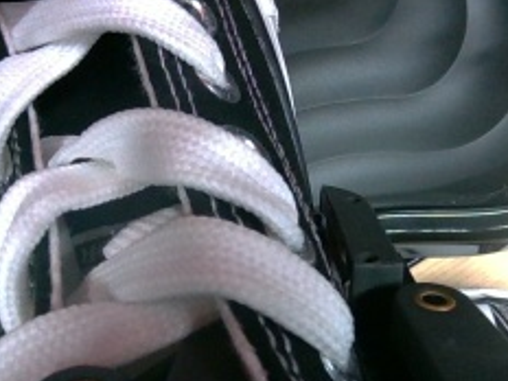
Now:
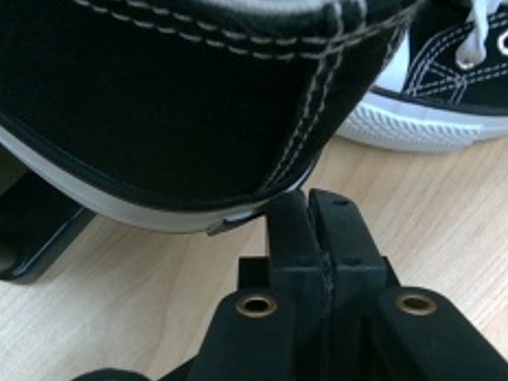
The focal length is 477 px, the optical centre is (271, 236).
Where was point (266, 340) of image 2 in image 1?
on the gripper
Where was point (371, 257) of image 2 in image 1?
on the gripper
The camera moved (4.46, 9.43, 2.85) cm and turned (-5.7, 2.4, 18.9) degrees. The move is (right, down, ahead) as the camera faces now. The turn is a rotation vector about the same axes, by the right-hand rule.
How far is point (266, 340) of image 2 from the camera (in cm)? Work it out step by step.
In image 1: it moves with the camera, so can't triangulate
Estimated depth ≈ 7.0 cm
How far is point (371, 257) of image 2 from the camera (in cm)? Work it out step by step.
In image 1: it moves with the camera, so can't triangulate
Estimated depth ≈ 8.8 cm
